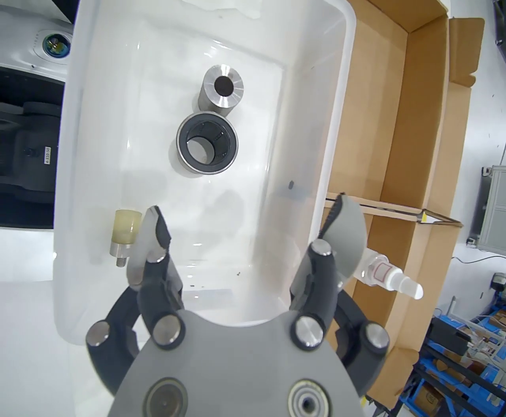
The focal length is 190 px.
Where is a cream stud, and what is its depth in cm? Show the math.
Location: (125, 233)
Opposite edges: (120, 267), (129, 209)
Size in the image = sqrt((129 - 120)**2 + (267 - 209)**2) = 59 px
True size ~ 6.3 cm
Depth = focal length * true size / size in the image = 190 * 6.3 / 59 = 20.3 cm
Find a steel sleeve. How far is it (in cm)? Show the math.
Location: (220, 88)
Opposite edges: (202, 84), (243, 95)
Size in the image = sqrt((243 - 202)**2 + (95 - 84)**2) = 42 px
True size ~ 3.8 cm
Depth = focal length * true size / size in the image = 190 * 3.8 / 42 = 17.2 cm
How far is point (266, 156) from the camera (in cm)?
24.9
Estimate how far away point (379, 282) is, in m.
0.20
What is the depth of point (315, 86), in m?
0.18
